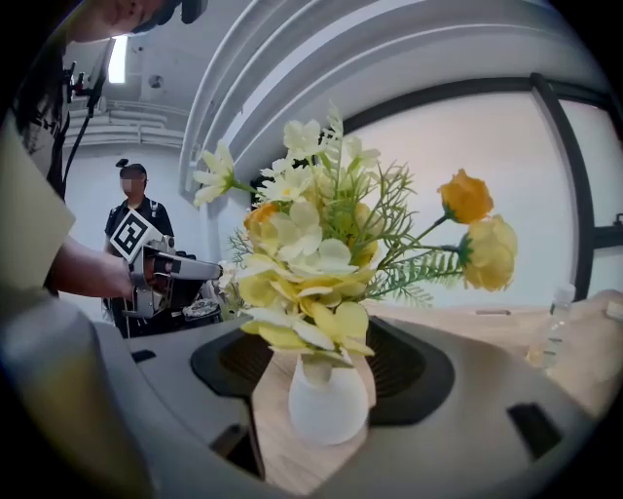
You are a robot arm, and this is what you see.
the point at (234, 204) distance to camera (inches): 58.7
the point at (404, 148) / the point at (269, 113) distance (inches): 35.6
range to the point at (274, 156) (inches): 43.9
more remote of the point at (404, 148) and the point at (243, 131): point at (243, 131)
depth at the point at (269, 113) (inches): 31.2
